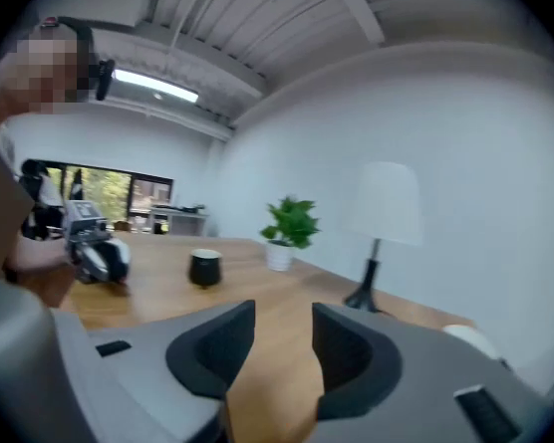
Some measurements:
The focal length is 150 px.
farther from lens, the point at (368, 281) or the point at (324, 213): point at (324, 213)
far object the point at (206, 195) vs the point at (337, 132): point at (206, 195)
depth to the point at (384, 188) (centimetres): 27
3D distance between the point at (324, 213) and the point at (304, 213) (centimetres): 66
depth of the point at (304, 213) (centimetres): 55
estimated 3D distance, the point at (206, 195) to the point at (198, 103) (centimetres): 189
